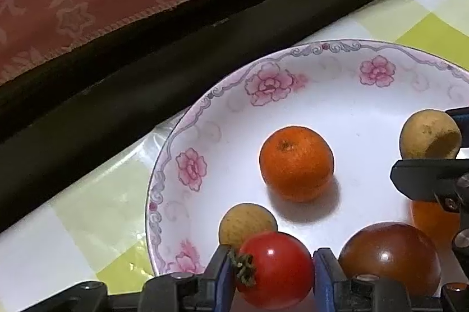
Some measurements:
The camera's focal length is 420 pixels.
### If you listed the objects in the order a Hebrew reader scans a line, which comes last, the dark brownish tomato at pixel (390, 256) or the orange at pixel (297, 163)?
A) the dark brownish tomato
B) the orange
B

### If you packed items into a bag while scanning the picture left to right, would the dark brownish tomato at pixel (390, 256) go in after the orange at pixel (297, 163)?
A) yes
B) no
A

